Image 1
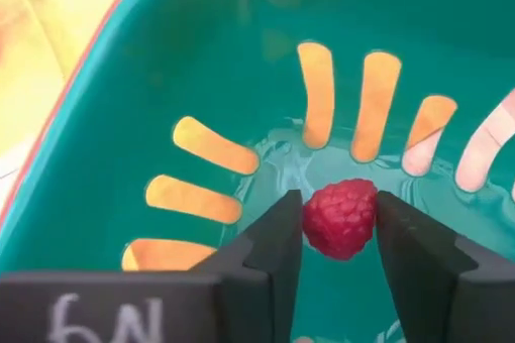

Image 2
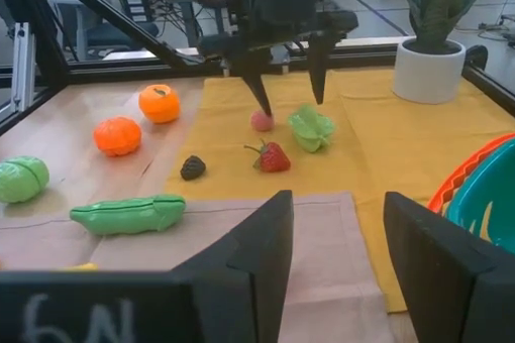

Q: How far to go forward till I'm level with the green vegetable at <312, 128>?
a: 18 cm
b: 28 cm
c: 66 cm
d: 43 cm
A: b: 28 cm
